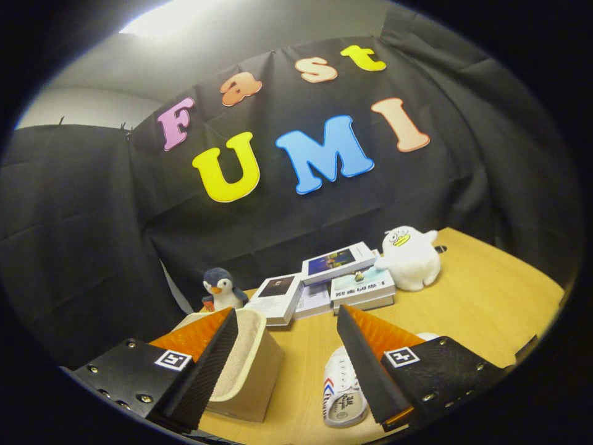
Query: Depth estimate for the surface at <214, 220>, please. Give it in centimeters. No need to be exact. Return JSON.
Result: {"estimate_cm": 96}
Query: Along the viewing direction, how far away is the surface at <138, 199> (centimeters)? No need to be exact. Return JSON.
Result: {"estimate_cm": 95}
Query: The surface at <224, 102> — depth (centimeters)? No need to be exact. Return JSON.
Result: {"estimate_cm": 83}
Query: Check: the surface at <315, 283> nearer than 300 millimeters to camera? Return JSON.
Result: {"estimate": false}
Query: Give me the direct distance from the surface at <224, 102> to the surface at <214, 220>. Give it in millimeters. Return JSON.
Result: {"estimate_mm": 715}
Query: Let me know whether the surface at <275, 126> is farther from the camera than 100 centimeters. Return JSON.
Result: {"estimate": false}
